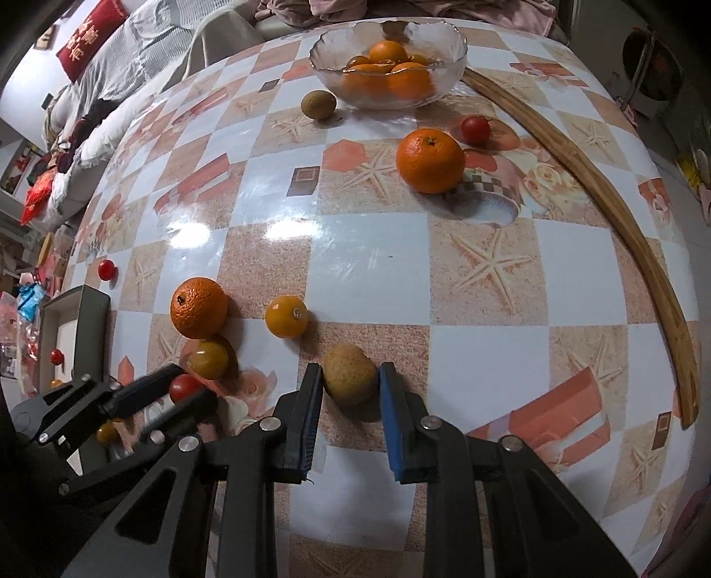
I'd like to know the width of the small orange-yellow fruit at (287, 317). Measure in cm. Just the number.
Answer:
2.2
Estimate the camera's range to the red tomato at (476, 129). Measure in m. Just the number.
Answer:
0.135
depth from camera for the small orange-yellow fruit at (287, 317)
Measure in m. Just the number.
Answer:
0.127
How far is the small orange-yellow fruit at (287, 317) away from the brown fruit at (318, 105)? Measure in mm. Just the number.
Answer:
160
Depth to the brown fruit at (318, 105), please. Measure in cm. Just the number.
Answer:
16.5
